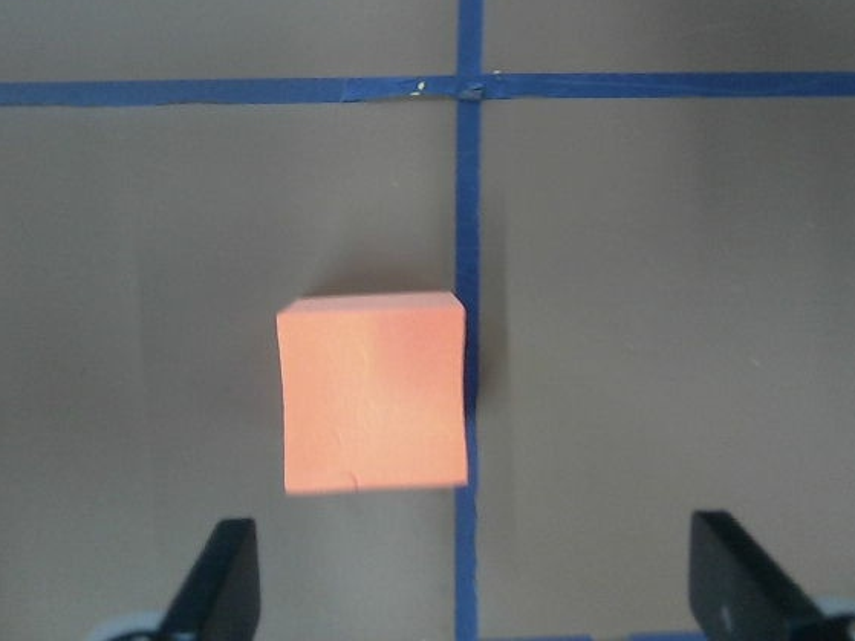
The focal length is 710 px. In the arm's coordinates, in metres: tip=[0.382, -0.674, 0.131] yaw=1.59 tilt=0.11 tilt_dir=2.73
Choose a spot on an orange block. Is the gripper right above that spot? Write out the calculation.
Orange block: at (370, 361)
Spot straight below the gripper: (445, 451)
Gap right in the picture ≈ -0.023 m
Gap up in the picture ≈ 0.030 m
Picture right, in the arm's axes = (cos(yaw), sin(yaw)) = (cos(1.59), sin(1.59)) = (-0.019, 1.000)
Picture up, in the arm's axes = (-sin(yaw), cos(yaw)) = (-1.000, -0.019)
Move = gap right · picture right + gap up · picture up = -0.023 · (-0.019, 1.000) + 0.030 · (-1.000, -0.019) = (-0.030, -0.024) m
Target = tip + move = (0.382, -0.674) + (-0.030, -0.024) = (0.352, -0.698) m
Length of the move = √((-0.030)² + (-0.024)²) = 0.038 m
Lined up (within 0.02 m)? 0.038 ≥ 0.02, so no
